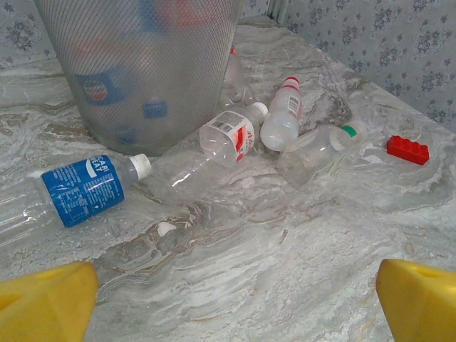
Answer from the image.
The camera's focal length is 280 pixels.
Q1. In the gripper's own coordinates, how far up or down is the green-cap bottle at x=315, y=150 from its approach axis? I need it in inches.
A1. 3 in down.

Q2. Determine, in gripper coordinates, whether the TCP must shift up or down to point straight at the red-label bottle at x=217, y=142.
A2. Down.

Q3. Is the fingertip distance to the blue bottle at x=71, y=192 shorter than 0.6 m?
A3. Yes.

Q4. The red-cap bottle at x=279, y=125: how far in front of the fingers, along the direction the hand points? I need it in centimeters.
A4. Approx. 32 cm.

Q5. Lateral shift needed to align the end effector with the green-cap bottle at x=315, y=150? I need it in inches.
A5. 4 in to the right.

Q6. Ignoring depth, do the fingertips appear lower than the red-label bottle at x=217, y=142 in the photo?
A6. Yes.

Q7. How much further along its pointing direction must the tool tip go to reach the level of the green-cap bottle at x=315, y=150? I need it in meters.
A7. Approx. 0.29 m.

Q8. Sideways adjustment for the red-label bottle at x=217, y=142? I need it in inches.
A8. 1 in to the left.

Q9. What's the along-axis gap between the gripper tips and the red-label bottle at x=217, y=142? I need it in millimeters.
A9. Approx. 274 mm.

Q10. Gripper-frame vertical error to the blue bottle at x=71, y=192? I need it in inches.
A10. 3 in down.

